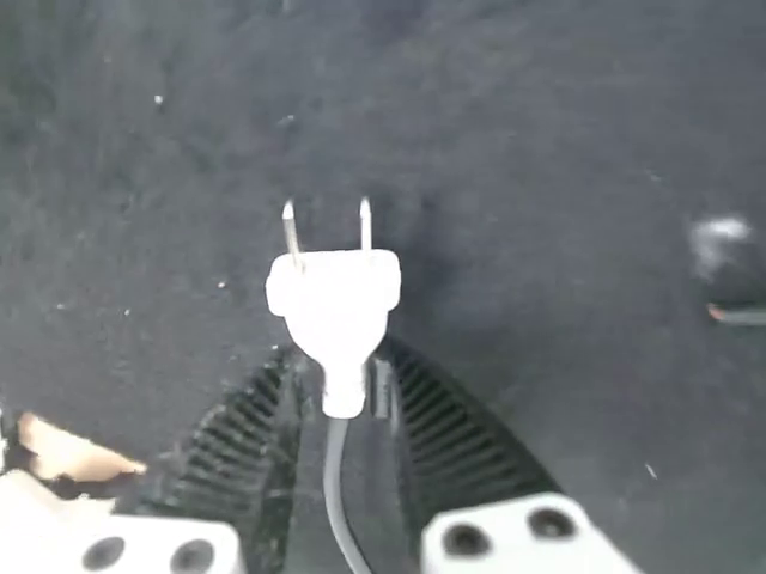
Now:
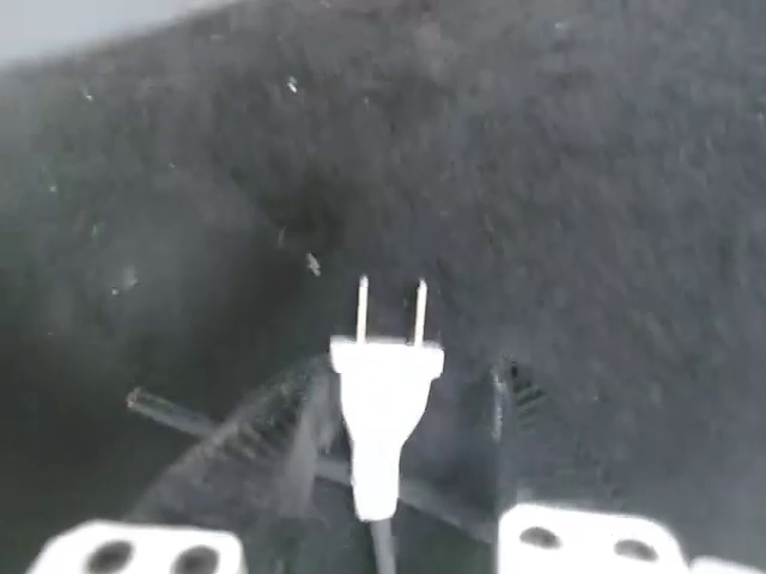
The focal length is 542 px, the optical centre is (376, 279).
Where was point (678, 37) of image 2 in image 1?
out of view
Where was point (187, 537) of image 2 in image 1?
on the gripper
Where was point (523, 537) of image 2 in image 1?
on the gripper
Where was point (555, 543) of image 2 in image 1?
on the gripper
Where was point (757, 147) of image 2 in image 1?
out of view
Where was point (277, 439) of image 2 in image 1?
on the gripper
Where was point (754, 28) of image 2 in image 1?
out of view
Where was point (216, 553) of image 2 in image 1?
on the gripper
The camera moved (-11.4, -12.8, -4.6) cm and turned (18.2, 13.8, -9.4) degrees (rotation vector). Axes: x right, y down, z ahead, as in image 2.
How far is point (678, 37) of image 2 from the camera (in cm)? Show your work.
In image 1: out of view, so can't triangulate
Depth ≈ 11.4 cm
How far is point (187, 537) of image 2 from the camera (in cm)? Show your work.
In image 1: it moves with the camera, so can't triangulate
Depth ≈ 7.9 cm
